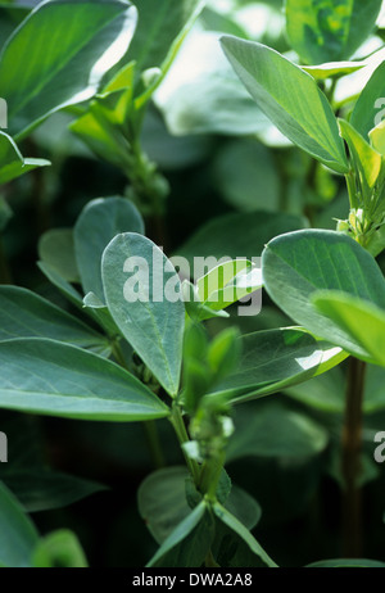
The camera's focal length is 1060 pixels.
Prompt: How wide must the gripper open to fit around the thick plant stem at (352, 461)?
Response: 0.008 m

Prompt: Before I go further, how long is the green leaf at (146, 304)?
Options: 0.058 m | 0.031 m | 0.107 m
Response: 0.058 m

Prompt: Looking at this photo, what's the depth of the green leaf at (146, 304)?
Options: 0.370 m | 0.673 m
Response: 0.370 m

